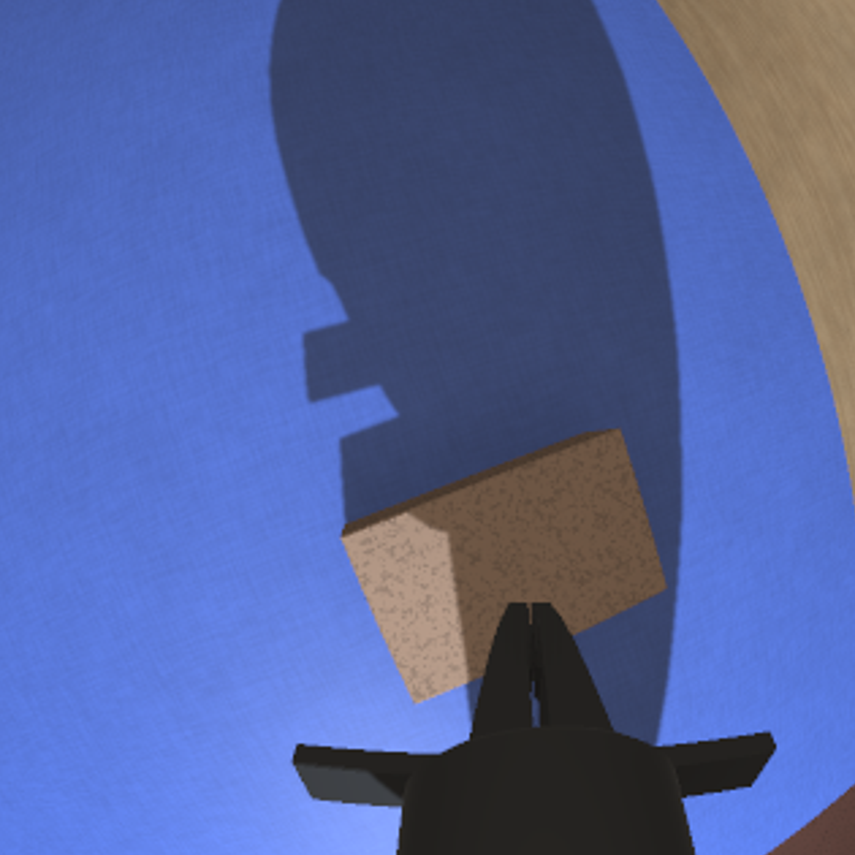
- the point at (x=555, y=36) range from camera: 8.4 in
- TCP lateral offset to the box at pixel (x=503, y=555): Left: 0.3 in
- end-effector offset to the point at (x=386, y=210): Left: 2.3 in / up: 4.6 in / forward: 4.8 in
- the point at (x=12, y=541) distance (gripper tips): 9.3 in
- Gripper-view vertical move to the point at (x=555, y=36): Up
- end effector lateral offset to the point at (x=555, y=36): Right: 0.9 in
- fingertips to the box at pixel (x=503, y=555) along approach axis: 1.4 in
